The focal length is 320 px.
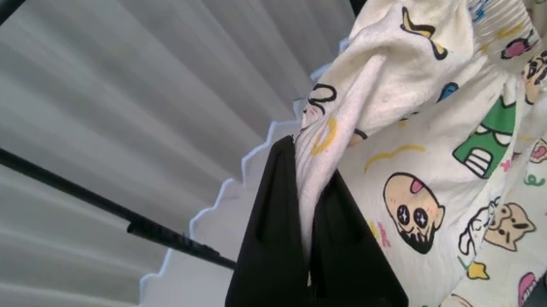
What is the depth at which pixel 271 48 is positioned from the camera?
1.372m

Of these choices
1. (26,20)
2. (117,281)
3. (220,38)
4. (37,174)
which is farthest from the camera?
(117,281)

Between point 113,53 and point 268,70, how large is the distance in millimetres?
642

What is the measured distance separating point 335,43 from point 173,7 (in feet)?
2.794

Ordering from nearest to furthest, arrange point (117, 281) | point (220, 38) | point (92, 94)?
point (92, 94) → point (220, 38) → point (117, 281)

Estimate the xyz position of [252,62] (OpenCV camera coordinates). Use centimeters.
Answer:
(-8.9, -39.0, 134.5)

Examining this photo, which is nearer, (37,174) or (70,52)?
(37,174)

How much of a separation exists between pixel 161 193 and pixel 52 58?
2.192 ft

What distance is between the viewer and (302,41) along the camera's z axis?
147.1cm

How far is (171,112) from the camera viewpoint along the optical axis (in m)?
1.243

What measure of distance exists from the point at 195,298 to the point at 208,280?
0.091 metres

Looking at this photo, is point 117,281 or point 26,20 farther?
point 117,281

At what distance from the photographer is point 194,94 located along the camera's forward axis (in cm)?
127.0

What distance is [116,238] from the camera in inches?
52.46

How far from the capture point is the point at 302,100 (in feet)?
5.313

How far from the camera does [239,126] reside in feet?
4.834

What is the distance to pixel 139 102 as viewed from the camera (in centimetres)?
114.8

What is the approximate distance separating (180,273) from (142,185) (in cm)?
46.7

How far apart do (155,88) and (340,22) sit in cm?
95.5

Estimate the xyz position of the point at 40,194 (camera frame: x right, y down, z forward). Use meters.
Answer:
(-0.810, 0.143, 1.069)

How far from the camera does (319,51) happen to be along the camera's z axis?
155.9cm

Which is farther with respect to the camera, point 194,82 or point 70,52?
point 194,82

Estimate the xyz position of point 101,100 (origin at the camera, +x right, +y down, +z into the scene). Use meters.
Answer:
(-0.589, -0.181, 1.069)
